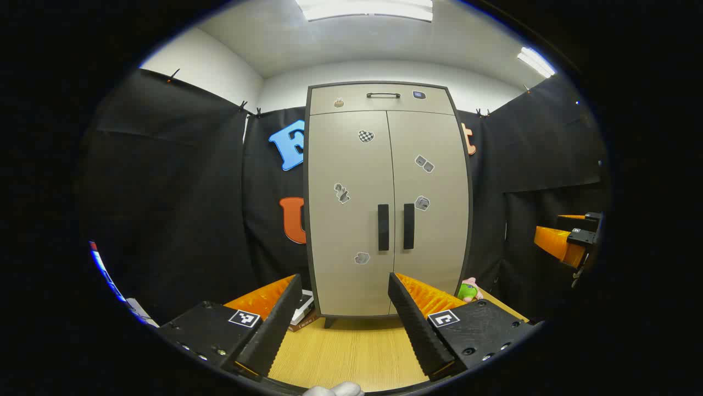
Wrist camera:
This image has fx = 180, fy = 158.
Operator: Is it the surface at (247, 226) or the beige double-door shoe cabinet @ (387, 204) that's farther from the camera?
Robot: the surface at (247, 226)
Operator: depth of the thin black handle @ (383, 95)
Robot: 0.506 metres
Operator: Which one is more in the foreground, the surface at (282, 131) or the surface at (355, 277)?
Robot: the surface at (355, 277)
